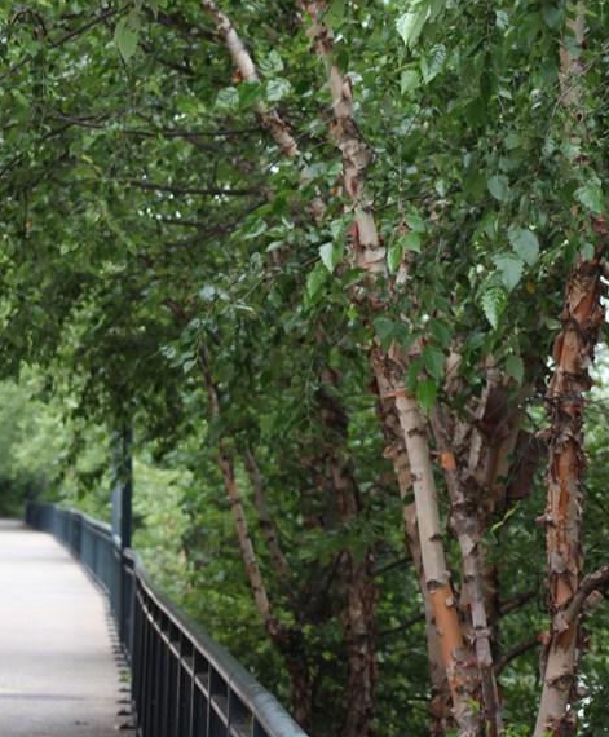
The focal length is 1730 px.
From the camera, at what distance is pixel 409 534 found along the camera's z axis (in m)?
7.70

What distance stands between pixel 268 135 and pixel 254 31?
109cm

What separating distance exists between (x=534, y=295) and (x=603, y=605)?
2932 millimetres

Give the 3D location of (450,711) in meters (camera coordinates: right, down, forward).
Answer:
(0.62, 1.46, 7.38)

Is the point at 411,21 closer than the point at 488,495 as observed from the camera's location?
Yes

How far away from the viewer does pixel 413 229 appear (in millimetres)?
5138

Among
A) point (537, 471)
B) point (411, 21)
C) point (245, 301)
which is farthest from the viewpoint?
point (537, 471)

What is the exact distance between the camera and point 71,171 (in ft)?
27.7

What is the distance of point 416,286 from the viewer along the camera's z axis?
5948 mm

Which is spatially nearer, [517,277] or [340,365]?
[517,277]

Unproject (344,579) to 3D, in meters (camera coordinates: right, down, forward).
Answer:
(0.28, 1.46, 11.99)

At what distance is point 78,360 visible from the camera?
489 inches

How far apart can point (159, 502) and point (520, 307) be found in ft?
63.6

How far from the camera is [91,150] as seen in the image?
327 inches

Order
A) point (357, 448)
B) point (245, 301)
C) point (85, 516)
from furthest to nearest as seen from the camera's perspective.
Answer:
point (85, 516) → point (357, 448) → point (245, 301)

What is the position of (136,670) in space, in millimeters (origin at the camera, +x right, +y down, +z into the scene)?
(-1260, 2263, 13062)

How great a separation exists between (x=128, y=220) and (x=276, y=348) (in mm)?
2597

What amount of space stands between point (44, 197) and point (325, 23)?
2.66m

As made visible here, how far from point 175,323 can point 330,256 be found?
642cm

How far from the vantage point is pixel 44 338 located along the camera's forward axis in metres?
11.3

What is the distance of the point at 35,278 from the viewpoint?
983 cm

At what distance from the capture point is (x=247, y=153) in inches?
367
